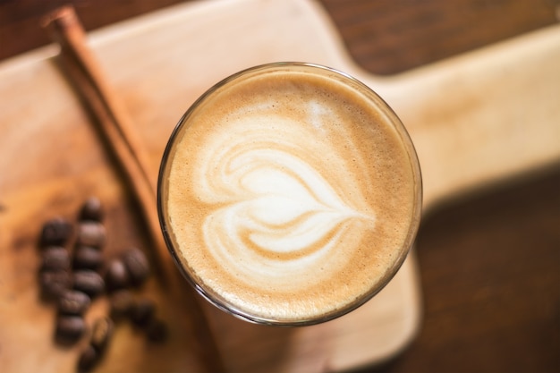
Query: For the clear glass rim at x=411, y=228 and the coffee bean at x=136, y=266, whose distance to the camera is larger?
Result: coffee bean
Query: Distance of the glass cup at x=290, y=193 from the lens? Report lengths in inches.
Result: 9.8
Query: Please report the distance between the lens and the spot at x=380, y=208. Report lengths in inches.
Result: 9.8
